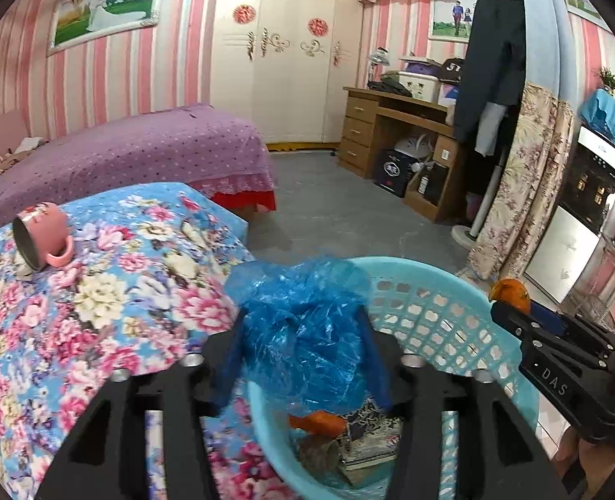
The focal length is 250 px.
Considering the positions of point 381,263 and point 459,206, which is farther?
point 459,206

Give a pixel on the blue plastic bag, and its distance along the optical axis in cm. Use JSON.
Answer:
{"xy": [301, 338], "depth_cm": 9.5}

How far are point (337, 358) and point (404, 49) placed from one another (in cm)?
265.8

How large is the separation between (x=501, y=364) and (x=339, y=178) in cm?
186.1

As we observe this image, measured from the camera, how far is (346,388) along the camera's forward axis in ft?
0.288

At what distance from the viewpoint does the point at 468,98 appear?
3.026 ft

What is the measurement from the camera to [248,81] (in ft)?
6.061

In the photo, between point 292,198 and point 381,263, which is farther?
point 292,198

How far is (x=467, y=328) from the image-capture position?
8.96 inches

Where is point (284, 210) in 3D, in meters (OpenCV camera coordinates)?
(-0.126, -0.216, 1.387)

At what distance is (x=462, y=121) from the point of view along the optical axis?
39.56 inches

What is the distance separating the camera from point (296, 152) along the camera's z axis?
95.16 inches

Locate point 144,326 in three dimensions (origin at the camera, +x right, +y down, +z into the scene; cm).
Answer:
(-12.2, 5.8, 15.6)

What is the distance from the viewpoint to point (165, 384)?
60 mm

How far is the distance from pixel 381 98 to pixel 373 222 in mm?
993

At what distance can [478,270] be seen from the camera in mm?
981

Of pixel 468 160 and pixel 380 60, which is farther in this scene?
pixel 380 60

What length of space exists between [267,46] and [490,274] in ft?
7.882
